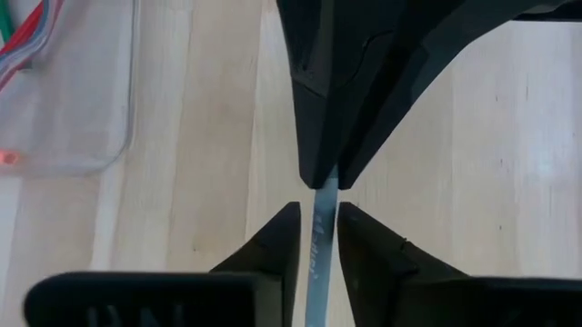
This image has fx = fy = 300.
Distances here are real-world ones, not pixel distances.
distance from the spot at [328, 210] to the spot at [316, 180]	0.013 m
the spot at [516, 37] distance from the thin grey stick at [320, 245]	0.232 m
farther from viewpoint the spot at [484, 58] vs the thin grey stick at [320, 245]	the spot at [484, 58]
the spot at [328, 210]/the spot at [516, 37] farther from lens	the spot at [516, 37]
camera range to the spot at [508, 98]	0.214 m
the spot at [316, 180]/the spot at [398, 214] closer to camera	the spot at [316, 180]
